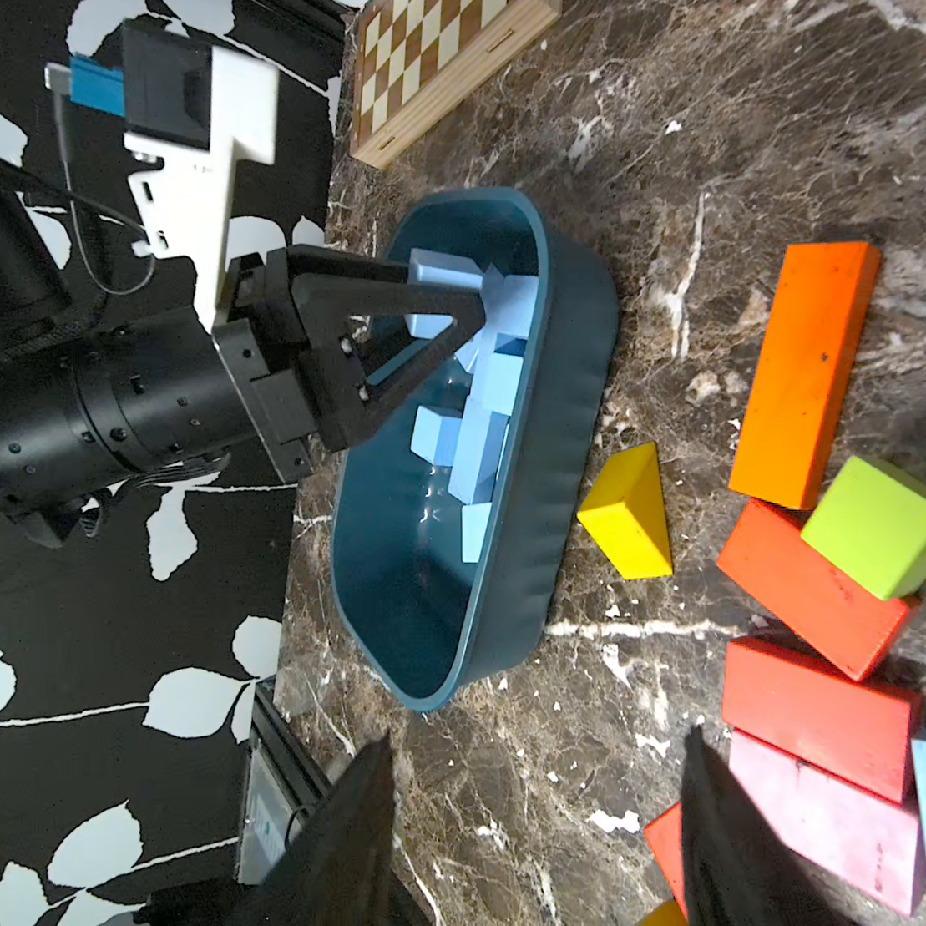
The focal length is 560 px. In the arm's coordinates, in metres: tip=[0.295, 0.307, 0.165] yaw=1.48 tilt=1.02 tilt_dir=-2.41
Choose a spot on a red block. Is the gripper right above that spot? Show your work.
Red block: pixel (831, 610)
Spot straight below the gripper: (857, 656)
Offset right in the picture ~ -0.007 m
Offset up in the picture ~ 0.012 m
Picture right, in the arm's axes = (cos(yaw), sin(yaw)) = (cos(1.48), sin(1.48)) = (0.091, 0.996)
Picture up, in the arm's axes = (-sin(yaw), cos(yaw)) = (-0.996, 0.091)
Move = offset right * picture right + offset up * picture up = -0.007 * (0.091, 0.996) + 0.012 * (-0.996, 0.091) = (-0.013, -0.006) m
New position = tip + move = (0.295, 0.307) + (-0.013, -0.006) = (0.282, 0.301) m
Length of the move = sqrt((-0.013)**2 + (-0.006)**2) = 0.014 m
Lined up (within 0.02 m)? 0.014 < 0.02, so yes
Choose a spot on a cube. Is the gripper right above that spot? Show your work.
Cube: pixel (886, 523)
Spot straight below the gripper: (857, 656)
Offset right in the picture ~ 0.017 m
Offset up in the picture ~ 0.039 m
Picture right, in the arm's axes = (cos(yaw), sin(yaw)) = (cos(1.48), sin(1.48)) = (0.091, 0.996)
Picture up, in the arm's axes = (-sin(yaw), cos(yaw)) = (-0.996, 0.091)
Move = offset right * picture right + offset up * picture up = 0.017 * (0.091, 0.996) + 0.039 * (-0.996, 0.091) = (-0.037, 0.020) m
New position = tip + move = (0.295, 0.307) + (-0.037, 0.020) = (0.258, 0.327) m
Length of the move = sqrt((-0.037)**2 + 0.020**2) = 0.042 m
Lined up (within 0.02 m)? 0.042 >= 0.02, so no
